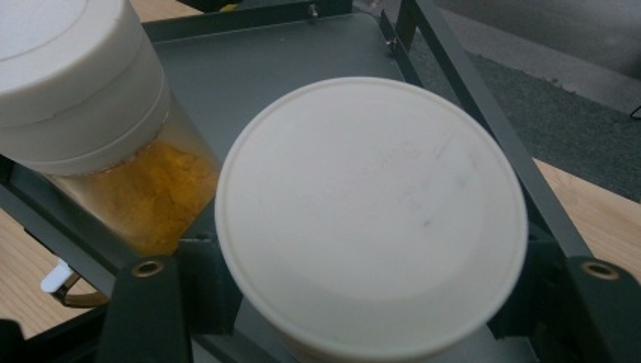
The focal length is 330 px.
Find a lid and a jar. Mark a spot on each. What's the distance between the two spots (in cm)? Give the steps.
Lid: pixel (372, 223), depth: about 6.8 cm
Jar: pixel (97, 129), depth: about 8.7 cm
Gap in the image plane: about 7.4 cm
Depth gap = 8.7 - 6.8 = 1.9 cm
Straight-line distance = sqrt(gap in the image plane^2 + depth gap^2) = sqrt(7.4^2 + 1.9^2) = 7.6 cm
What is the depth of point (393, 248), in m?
0.066
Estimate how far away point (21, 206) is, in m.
0.181
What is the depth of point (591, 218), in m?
0.327
